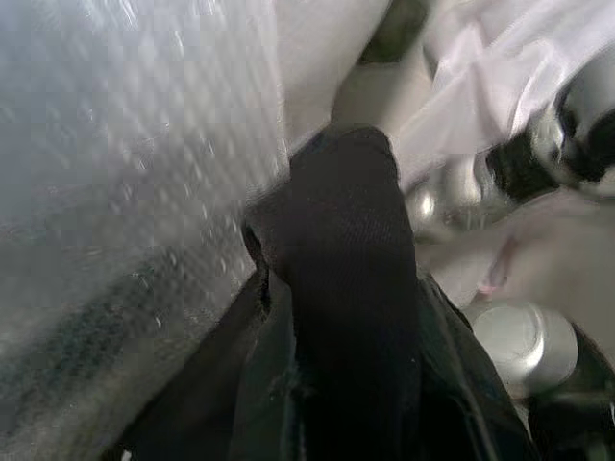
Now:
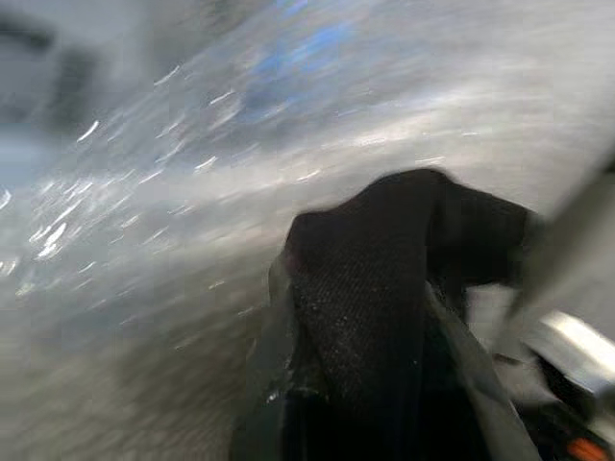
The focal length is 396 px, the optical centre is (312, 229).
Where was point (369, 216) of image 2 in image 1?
on the gripper
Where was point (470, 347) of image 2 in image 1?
on the gripper
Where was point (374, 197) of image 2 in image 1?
on the gripper
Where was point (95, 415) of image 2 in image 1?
out of view
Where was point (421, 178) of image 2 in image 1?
on the gripper
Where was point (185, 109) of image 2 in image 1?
out of view
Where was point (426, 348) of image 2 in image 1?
on the gripper
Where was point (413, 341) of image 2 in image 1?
on the gripper
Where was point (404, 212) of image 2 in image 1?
on the gripper
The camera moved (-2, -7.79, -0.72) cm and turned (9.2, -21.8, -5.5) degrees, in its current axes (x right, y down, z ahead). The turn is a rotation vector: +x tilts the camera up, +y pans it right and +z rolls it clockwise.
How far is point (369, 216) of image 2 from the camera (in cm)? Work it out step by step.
In image 1: it moves with the camera, so can't triangulate
Depth ≈ 7.7 cm
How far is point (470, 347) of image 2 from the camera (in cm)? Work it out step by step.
In image 1: it moves with the camera, so can't triangulate
Depth ≈ 6.5 cm
